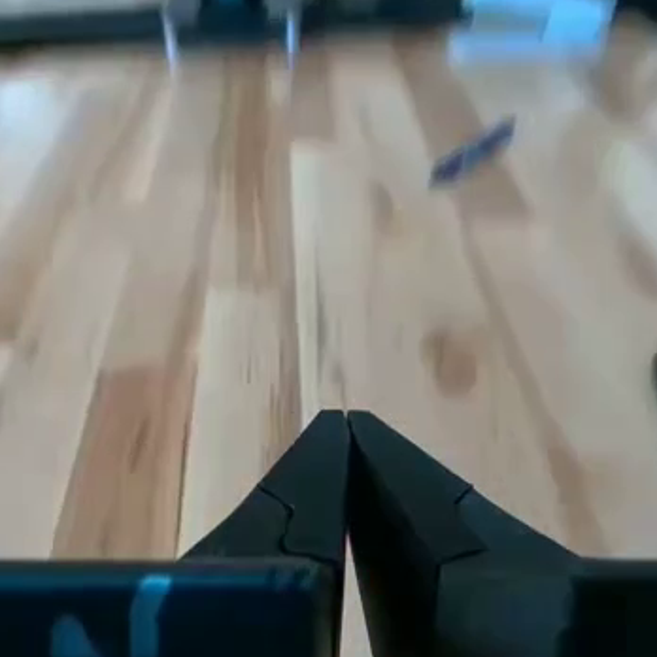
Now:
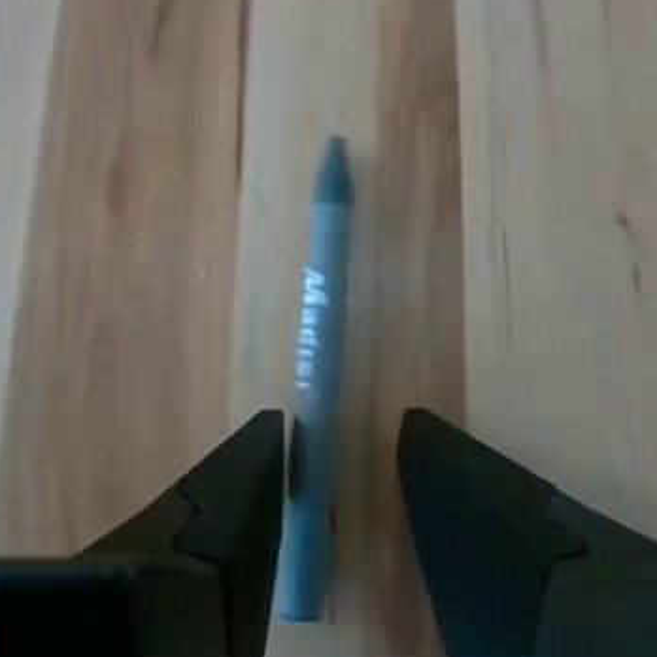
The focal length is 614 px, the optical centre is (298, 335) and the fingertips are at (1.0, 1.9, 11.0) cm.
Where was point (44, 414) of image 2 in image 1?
out of view
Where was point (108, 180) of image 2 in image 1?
[101, 531]
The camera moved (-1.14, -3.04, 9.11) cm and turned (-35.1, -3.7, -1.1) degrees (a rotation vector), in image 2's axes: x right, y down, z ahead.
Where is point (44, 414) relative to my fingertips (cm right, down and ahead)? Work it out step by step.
In image 1: out of view, so can't triangulate
Depth: about 11.4 cm
Right of the camera = (x - centre x) * depth / focal length = (44 - 298) * 11.4 / 614 = -4.7 cm
Down from the camera = (y - centre y) * depth / focal length = (414 - 335) * 11.4 / 614 = 1.5 cm
Offset = (right, down, depth) - fingertips = (-4.7, 1.5, 11.4) - (1.0, 1.9, 11.0) = (-5.7, -0.4, 0.4) cm
Between the fingers? no
